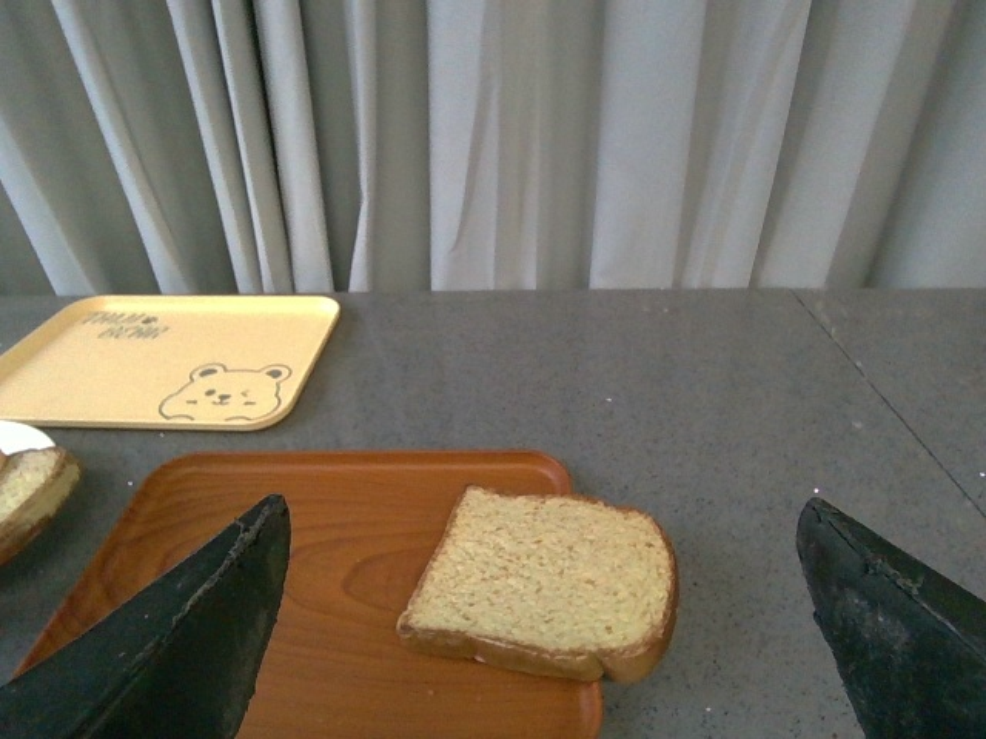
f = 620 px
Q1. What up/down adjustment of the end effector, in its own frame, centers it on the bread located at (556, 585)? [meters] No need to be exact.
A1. 0.21 m down

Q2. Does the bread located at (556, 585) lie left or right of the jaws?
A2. right

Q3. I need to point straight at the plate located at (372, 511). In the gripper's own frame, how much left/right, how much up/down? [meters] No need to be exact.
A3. 0.09 m left, 0.23 m down

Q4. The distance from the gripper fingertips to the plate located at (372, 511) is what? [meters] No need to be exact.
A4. 0.35 m

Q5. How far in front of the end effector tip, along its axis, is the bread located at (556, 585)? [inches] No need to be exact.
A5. 6 in

